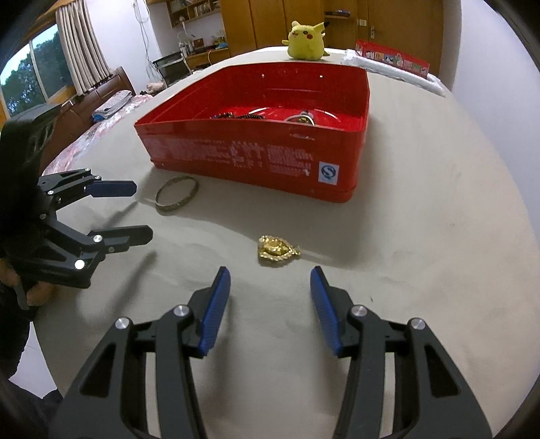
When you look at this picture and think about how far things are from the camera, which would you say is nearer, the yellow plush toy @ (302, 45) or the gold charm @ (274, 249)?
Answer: gold charm
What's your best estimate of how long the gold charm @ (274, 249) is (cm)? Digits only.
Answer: 2.9
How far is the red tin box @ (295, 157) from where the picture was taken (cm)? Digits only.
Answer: 14.8
